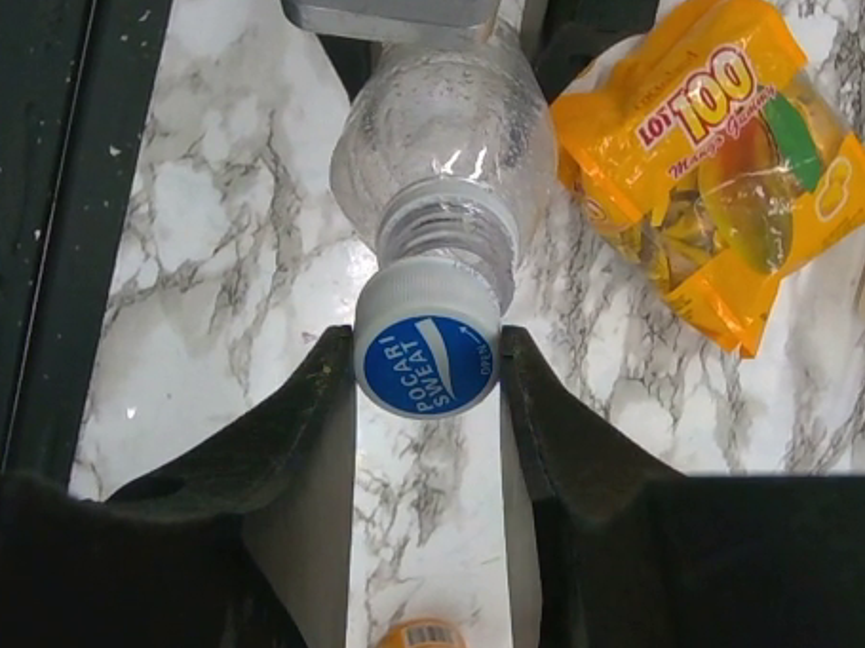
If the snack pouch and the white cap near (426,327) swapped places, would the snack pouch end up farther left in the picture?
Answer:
yes
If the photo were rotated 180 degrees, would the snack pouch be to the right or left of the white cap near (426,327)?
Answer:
left
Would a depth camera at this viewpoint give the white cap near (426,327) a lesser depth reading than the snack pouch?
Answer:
yes
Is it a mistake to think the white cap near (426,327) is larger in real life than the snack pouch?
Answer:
yes
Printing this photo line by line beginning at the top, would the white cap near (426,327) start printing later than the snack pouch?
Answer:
yes
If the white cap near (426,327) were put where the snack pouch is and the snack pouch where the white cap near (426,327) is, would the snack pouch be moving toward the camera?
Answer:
yes
